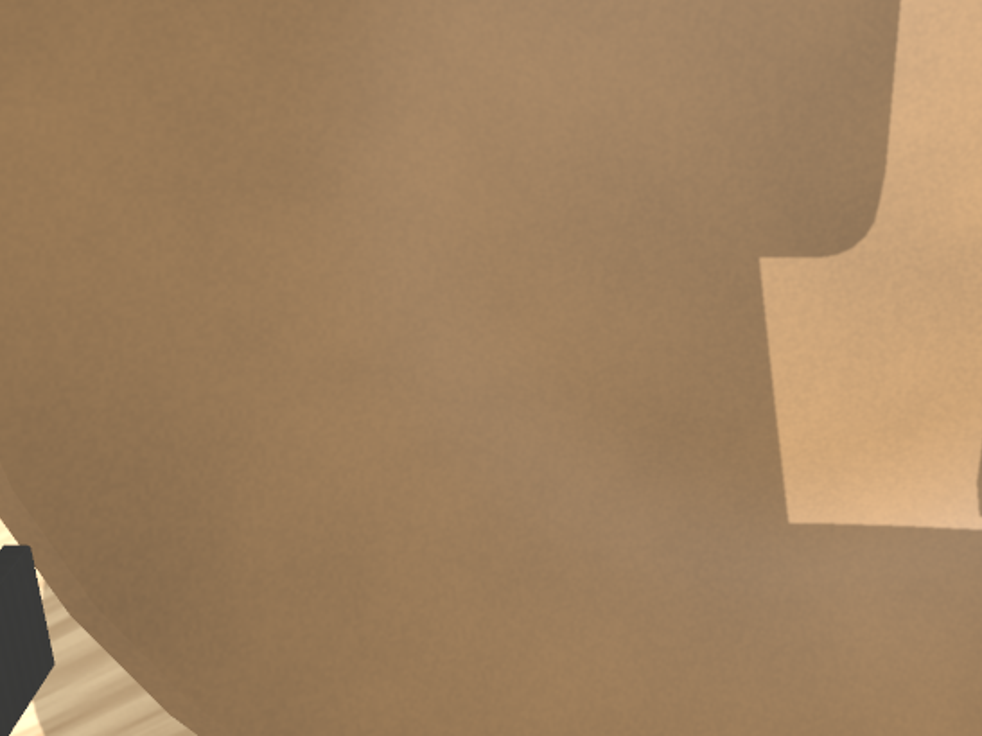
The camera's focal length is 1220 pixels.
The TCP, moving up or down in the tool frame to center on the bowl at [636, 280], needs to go 0.7 centimeters up.
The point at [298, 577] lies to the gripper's left.
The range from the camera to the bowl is 14.1 centimeters.
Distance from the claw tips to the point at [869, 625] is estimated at 6.9 centimeters.
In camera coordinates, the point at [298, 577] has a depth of 14.0 centimeters.
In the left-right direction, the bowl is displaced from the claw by 0.3 centimeters to the right.
